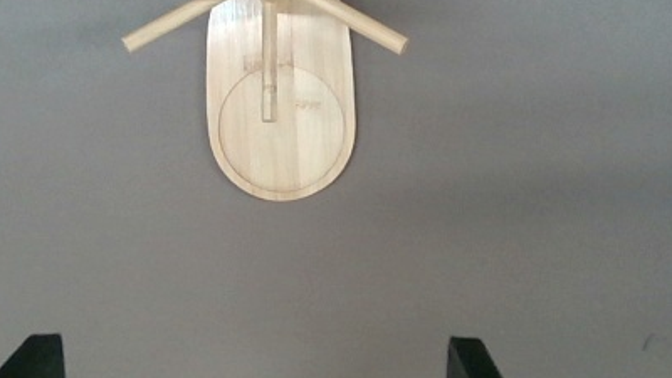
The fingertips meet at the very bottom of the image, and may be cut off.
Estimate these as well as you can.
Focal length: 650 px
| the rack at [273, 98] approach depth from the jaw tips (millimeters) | 296 |
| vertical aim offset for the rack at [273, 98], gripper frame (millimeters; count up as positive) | +59 |
